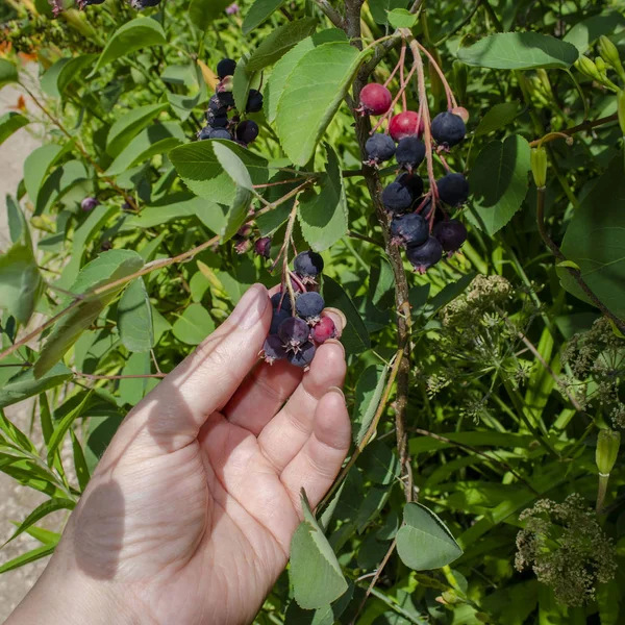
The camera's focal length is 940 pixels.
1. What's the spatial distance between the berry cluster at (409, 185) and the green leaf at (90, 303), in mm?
approximately 116 mm
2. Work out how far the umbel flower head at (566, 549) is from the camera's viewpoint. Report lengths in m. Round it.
approximately 0.41 m
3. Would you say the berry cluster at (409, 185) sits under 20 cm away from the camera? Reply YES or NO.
NO
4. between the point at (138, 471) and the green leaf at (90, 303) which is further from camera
the point at (138, 471)
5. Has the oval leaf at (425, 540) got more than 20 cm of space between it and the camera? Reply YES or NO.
YES
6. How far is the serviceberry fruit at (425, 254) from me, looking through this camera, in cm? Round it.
approximately 33 cm
